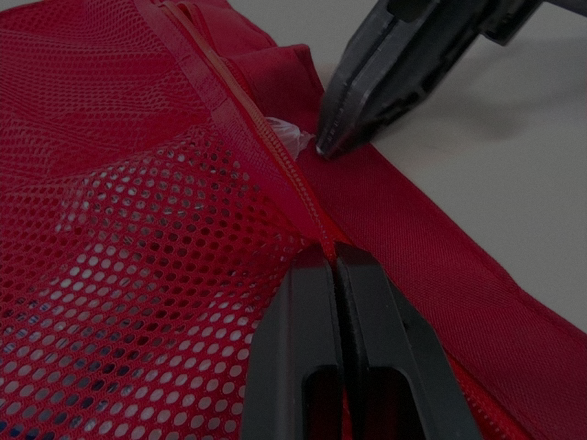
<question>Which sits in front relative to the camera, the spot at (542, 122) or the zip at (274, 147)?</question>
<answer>the zip at (274, 147)</answer>
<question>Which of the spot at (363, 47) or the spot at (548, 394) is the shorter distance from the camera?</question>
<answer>the spot at (548, 394)</answer>
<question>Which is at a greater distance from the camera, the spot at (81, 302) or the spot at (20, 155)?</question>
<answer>the spot at (20, 155)</answer>
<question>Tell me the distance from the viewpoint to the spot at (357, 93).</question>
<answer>119 millimetres</answer>
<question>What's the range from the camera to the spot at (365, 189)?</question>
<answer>134 millimetres</answer>
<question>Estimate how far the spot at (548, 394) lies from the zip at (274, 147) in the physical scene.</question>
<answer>92 millimetres</answer>
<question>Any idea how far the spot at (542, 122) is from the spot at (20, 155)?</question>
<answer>199 millimetres</answer>
